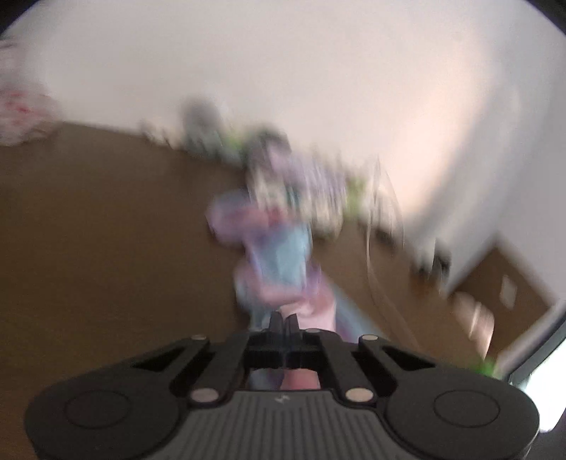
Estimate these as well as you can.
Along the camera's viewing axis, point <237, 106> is 565mm out.
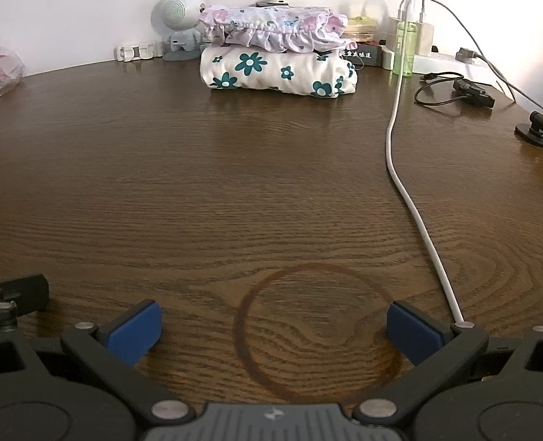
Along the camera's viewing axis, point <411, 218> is 217mm out.
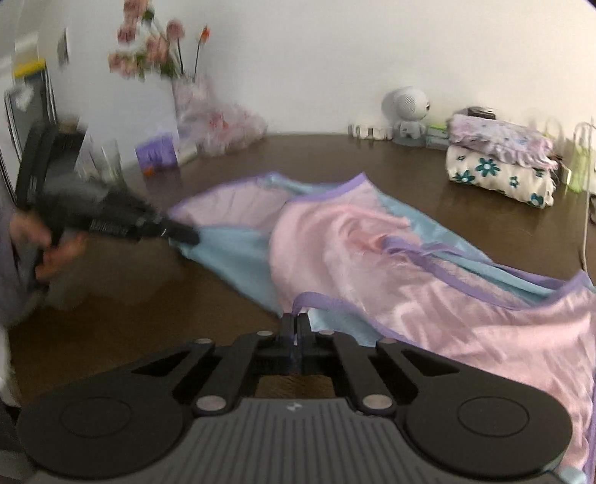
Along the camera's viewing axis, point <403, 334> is 168mm out.
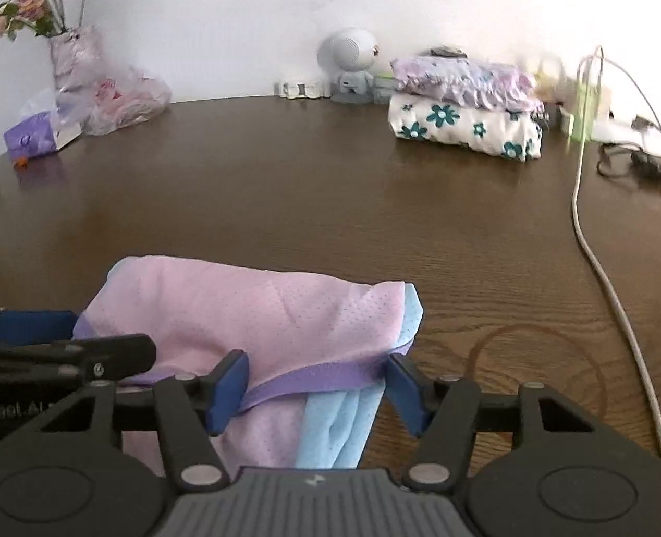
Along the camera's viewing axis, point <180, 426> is 70mm out.
